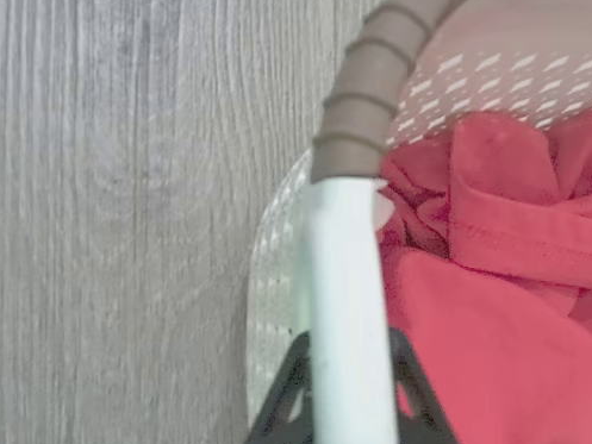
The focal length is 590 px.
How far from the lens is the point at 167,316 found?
0.795 ft

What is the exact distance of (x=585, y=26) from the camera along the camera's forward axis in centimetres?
14.8

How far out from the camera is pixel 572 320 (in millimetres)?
186

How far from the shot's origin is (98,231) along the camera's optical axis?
240mm

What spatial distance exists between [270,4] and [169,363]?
16.2cm

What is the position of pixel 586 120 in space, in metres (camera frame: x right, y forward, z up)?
(0.098, 0.189, 0.035)

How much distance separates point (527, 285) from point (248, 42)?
158 millimetres

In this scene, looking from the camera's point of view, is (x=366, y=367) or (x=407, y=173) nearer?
(x=366, y=367)

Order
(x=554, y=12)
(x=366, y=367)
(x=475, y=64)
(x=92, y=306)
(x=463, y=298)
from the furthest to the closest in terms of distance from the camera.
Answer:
(x=92, y=306)
(x=463, y=298)
(x=475, y=64)
(x=554, y=12)
(x=366, y=367)

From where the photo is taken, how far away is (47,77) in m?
0.242

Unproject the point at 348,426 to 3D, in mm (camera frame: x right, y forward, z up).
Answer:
(7, 73, -27)

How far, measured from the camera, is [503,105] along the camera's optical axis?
0.605 ft

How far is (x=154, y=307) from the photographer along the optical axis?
0.791 feet

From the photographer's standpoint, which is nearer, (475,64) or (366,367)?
(366,367)

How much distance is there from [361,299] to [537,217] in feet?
0.416

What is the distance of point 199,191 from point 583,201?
15.1 cm

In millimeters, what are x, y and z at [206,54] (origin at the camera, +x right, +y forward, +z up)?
(-38, 259, 71)

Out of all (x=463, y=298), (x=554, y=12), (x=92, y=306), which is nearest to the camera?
(x=554, y=12)

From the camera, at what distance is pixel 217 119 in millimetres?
257

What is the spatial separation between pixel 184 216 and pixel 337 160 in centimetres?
17.0

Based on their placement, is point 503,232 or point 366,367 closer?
point 366,367

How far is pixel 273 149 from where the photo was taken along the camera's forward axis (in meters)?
0.261

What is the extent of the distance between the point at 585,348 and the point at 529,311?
24 mm
